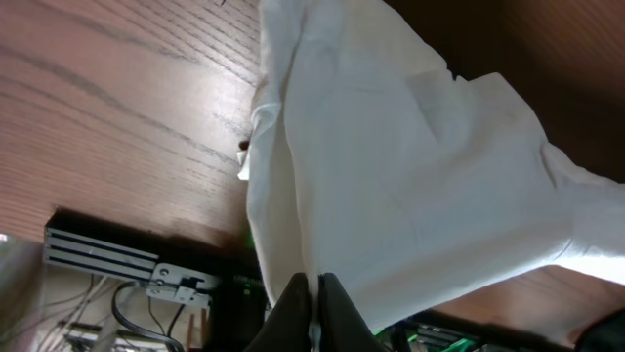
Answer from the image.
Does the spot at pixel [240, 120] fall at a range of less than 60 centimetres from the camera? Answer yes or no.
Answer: Yes
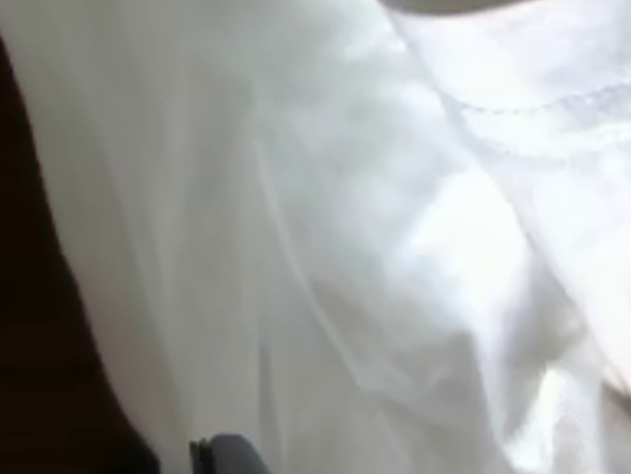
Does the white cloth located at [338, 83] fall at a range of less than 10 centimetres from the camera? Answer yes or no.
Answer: No
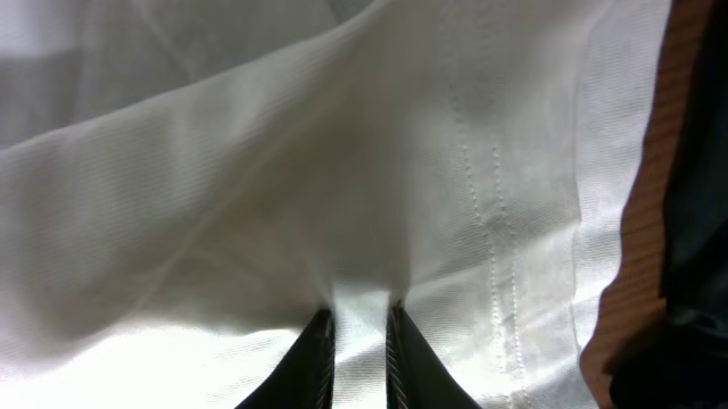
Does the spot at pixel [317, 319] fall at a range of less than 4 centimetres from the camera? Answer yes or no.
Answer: No
